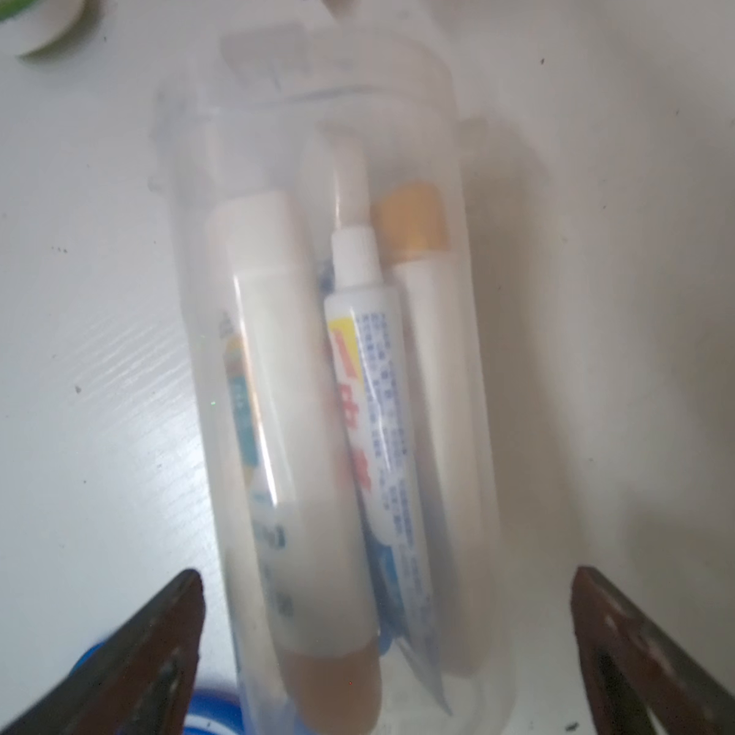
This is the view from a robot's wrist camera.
does the gripper's pointing line pass within 2 cm of the small printed tube at (362,365)
Answer: nope
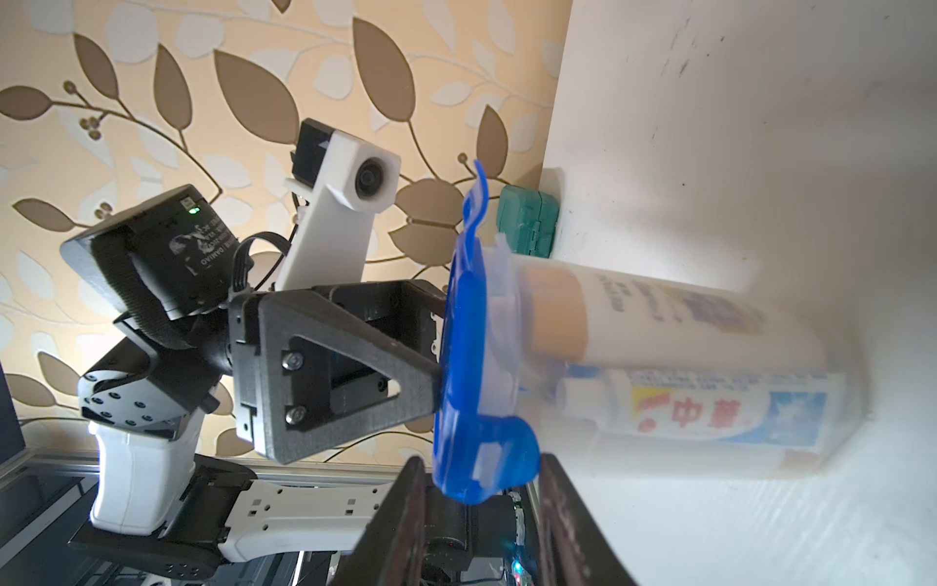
does the gripper's pointing line pass within 2.9 cm of the green case at (528,210)
Answer: nope
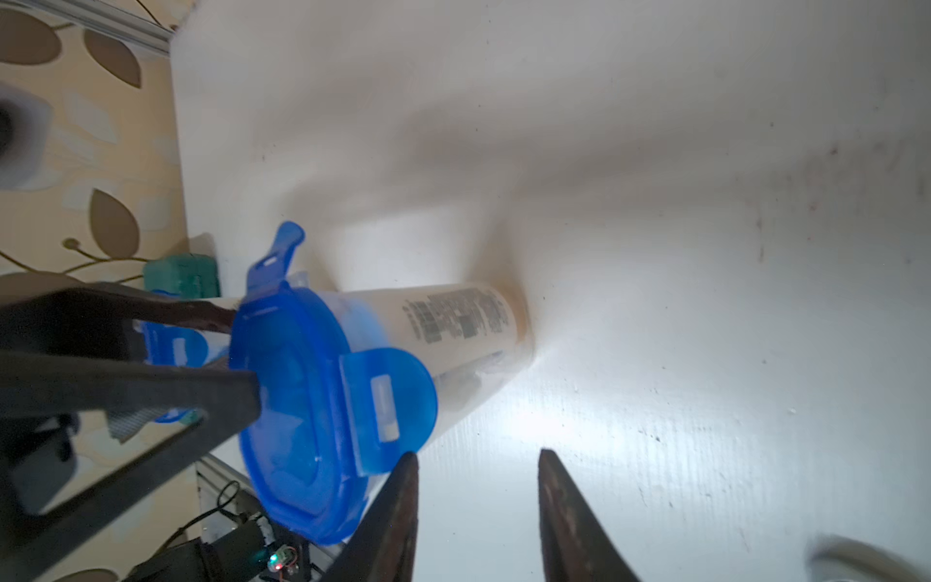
does the gripper's pointing line pass within 3 cm of the blue lid at (347,407)
Answer: nope
